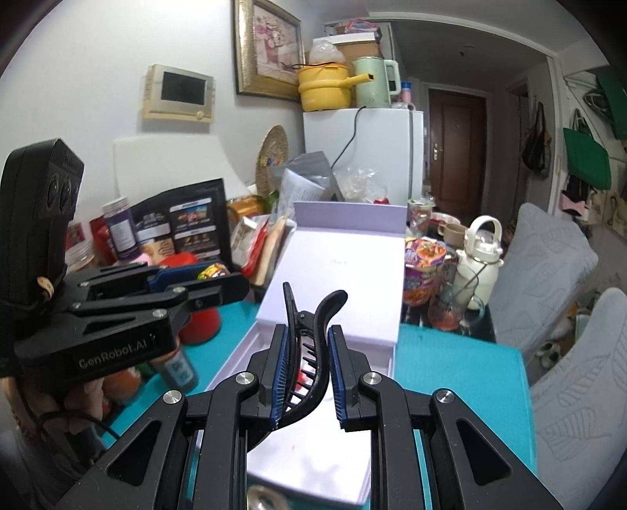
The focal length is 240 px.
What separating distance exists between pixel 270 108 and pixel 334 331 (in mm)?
972

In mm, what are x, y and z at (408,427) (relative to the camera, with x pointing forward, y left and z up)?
(53, -28, -45)

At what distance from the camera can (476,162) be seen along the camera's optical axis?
2.673 meters

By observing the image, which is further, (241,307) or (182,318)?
(241,307)

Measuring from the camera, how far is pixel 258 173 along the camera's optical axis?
61.0 cm

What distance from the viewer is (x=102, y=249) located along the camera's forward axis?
14.77 inches

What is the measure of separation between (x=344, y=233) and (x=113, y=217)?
43.7 cm

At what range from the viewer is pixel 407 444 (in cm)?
4.7

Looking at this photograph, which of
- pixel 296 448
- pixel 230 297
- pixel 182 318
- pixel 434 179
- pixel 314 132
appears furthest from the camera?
pixel 434 179

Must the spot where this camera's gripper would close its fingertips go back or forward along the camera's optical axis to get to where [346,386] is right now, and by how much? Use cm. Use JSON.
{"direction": "back", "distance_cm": 5.5}

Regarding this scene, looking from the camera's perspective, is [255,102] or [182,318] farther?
[255,102]

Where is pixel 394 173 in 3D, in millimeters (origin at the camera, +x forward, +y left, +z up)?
(875, -347, 376)

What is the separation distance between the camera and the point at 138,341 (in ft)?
0.242

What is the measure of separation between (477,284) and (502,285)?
0.452 meters

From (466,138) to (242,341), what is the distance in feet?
12.594

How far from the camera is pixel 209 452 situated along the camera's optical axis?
0.145 feet

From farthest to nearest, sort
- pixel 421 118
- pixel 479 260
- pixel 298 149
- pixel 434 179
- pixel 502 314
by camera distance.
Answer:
pixel 434 179 > pixel 298 149 > pixel 421 118 > pixel 502 314 > pixel 479 260

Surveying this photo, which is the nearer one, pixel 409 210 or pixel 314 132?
pixel 409 210

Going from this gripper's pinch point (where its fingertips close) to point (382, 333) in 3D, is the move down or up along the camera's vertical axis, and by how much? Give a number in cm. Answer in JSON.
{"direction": "down", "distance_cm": 5.6}

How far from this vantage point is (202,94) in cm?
49.2

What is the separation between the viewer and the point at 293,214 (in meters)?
0.512

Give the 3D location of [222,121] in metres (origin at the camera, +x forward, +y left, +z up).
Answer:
(0.618, 0.267, 0.454)

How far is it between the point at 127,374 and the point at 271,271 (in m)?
0.330

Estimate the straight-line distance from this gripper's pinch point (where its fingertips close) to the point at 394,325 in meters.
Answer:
0.235

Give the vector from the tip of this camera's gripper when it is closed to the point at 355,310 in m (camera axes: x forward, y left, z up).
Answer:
(0.222, -0.069, -0.027)

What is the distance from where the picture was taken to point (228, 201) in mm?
572

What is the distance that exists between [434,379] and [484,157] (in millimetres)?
3736
